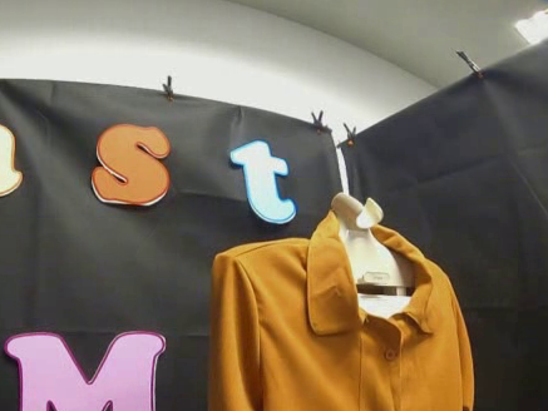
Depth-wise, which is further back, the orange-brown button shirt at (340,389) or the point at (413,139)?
the point at (413,139)
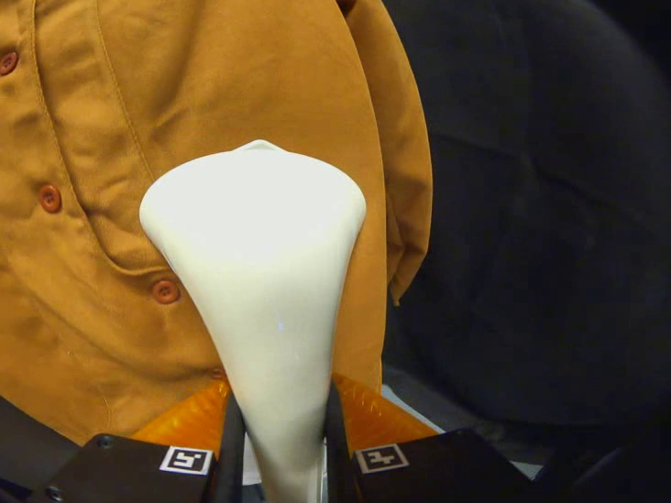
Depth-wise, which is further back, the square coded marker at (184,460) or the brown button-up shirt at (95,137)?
the brown button-up shirt
